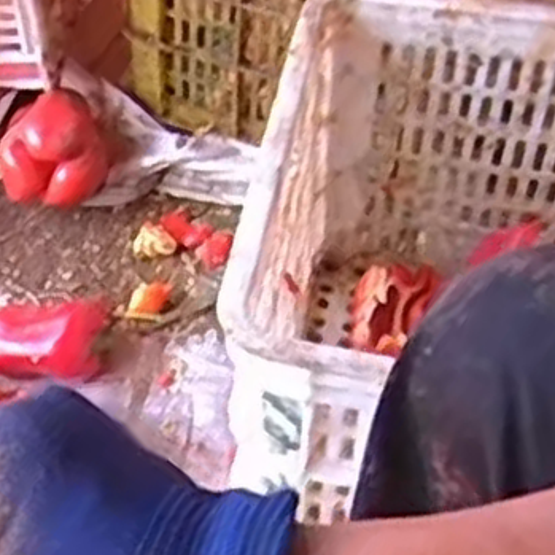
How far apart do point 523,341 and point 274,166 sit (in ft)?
1.044

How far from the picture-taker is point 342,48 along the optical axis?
818mm

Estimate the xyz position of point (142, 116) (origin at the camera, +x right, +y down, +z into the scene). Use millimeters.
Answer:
(-136, -161, 1062)

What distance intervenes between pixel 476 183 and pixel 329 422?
36.3 cm

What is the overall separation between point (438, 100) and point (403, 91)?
0.094 ft

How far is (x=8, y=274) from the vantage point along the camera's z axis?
0.976m

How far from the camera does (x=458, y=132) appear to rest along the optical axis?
86.8 centimetres

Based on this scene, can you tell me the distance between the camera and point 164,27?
3.263ft

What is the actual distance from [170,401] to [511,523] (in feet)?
2.043

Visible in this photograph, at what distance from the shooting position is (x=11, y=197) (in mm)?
1001

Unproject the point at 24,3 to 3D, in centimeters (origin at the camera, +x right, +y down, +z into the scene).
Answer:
(-22.8, -24.7, 94.5)

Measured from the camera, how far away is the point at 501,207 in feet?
3.020

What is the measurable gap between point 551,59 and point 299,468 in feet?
1.214

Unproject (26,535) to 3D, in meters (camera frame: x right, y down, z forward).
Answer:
(-0.060, 0.061, 0.262)

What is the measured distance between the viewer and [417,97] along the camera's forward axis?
85.2 centimetres

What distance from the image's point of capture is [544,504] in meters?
0.295

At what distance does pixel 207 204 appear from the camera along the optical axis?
1049 mm
